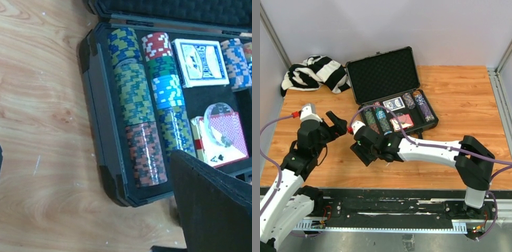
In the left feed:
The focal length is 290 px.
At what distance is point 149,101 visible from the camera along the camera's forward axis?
1.096 feet

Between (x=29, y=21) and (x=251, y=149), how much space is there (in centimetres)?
37.8

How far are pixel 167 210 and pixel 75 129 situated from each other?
169mm

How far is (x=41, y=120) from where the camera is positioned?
0.321 metres

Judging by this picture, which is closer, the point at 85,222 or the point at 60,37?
the point at 85,222

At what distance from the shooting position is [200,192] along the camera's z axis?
11.3 cm

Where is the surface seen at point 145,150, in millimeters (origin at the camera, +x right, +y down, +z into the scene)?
(20, 26, 320)

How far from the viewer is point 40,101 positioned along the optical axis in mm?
325

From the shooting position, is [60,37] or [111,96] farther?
[60,37]

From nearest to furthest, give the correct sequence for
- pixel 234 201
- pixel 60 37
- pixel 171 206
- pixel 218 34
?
pixel 234 201, pixel 60 37, pixel 171 206, pixel 218 34

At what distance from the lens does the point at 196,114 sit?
39.8 centimetres

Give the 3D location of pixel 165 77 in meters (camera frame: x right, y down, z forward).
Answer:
(0.045, -0.058, 0.356)

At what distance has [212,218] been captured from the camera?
0.103m

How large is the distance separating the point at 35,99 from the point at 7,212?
4.95 inches

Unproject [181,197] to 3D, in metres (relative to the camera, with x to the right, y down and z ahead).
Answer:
(0.024, 0.031, 0.134)

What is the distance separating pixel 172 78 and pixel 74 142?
0.457 ft

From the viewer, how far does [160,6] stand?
0.394m

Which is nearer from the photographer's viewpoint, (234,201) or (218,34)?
(234,201)

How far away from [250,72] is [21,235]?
1.342 feet

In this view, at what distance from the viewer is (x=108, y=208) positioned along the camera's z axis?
353mm

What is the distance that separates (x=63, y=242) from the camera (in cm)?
31.2

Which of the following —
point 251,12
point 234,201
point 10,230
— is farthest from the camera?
point 251,12

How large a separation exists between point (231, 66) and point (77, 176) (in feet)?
0.927
